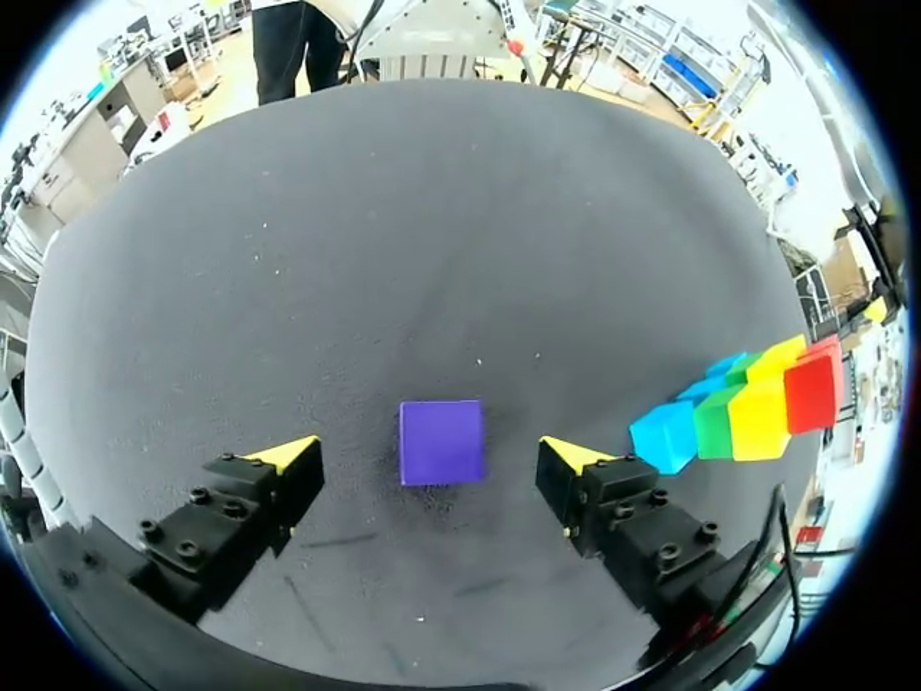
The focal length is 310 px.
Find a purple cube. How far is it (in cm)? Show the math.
Location: (442, 441)
Opposite edges: (399, 443), (484, 443)
Apparent span = 484 - 399 = 85 px
Actual span ~ 2.9 cm
Distance = focal length * actual span / apparent span = 310 * 2.9 / 85 = 10.6 cm
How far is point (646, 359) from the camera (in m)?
0.149
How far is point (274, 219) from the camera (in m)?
0.151
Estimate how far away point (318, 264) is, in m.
0.145
